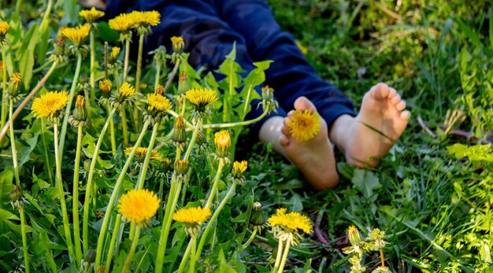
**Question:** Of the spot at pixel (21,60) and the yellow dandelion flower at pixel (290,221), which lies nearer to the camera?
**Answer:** the yellow dandelion flower at pixel (290,221)

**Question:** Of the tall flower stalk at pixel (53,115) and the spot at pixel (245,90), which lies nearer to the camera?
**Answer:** the tall flower stalk at pixel (53,115)

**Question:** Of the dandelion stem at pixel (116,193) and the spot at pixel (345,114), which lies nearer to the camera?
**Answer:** the dandelion stem at pixel (116,193)

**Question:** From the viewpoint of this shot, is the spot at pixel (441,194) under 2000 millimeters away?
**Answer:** yes

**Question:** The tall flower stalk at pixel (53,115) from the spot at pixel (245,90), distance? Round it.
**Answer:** roughly 37 centimeters

